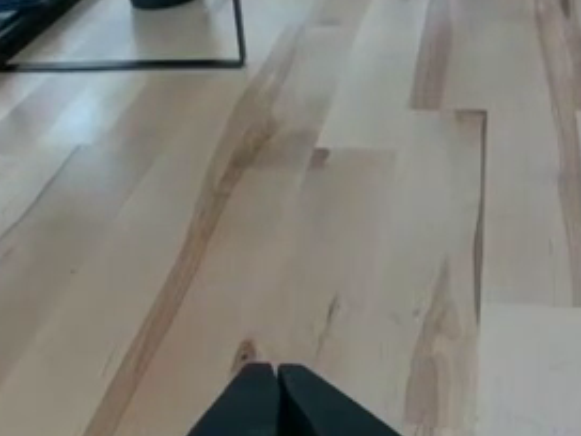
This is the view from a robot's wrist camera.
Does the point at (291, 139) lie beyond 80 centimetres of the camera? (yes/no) no
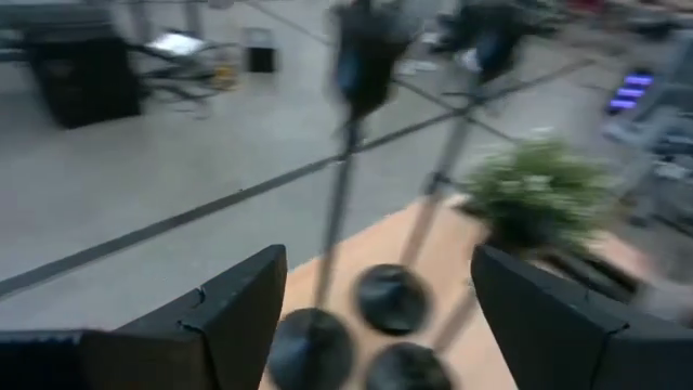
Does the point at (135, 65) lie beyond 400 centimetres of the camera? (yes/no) no
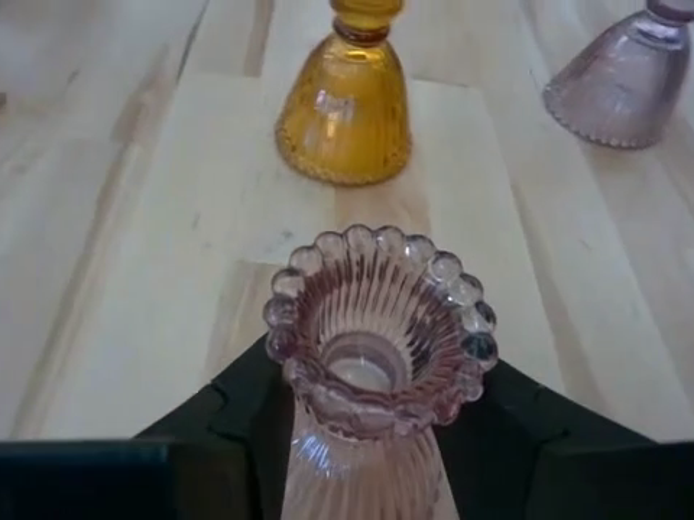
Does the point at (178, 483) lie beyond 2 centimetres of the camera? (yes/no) yes
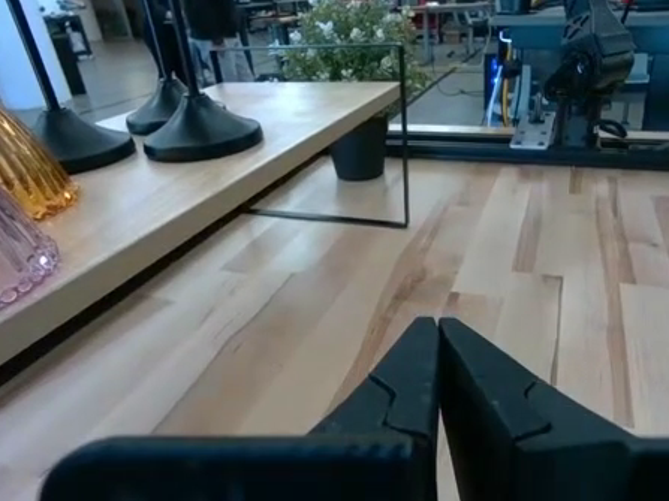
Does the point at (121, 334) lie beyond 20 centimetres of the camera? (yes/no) yes
